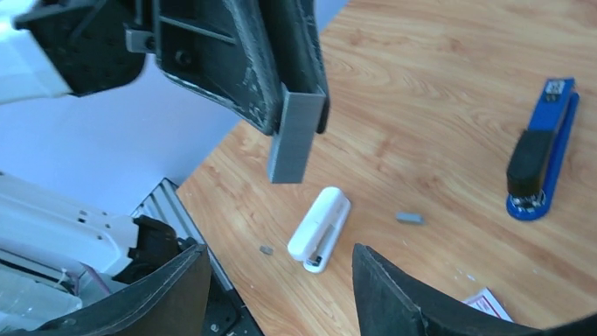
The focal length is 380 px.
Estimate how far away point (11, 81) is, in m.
0.258
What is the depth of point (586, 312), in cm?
30.6
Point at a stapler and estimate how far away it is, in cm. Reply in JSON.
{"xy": [535, 165], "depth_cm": 32.5}
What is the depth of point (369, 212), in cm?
47.2
